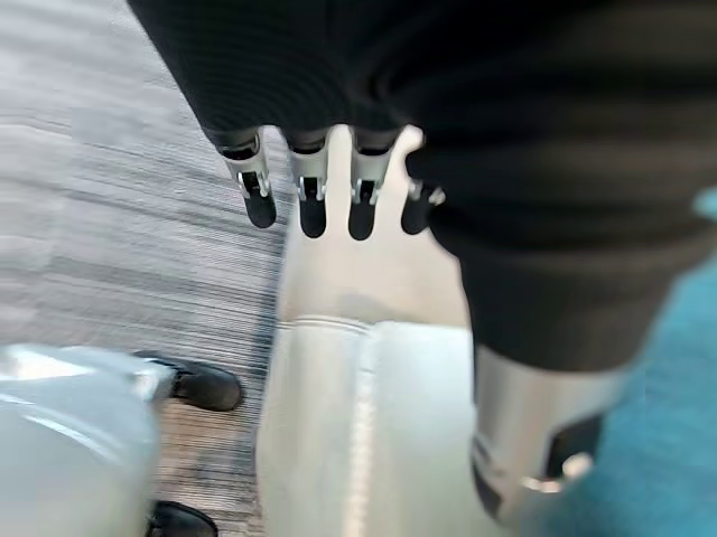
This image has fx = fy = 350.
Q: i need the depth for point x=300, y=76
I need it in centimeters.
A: 6.9 cm.
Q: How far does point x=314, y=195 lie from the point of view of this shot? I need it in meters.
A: 0.169 m.
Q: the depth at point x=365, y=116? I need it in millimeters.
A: 79 mm.
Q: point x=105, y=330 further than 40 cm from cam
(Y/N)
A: Y.
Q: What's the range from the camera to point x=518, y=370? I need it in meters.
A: 0.066 m.
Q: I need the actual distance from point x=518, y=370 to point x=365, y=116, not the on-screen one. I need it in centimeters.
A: 6.3 cm.
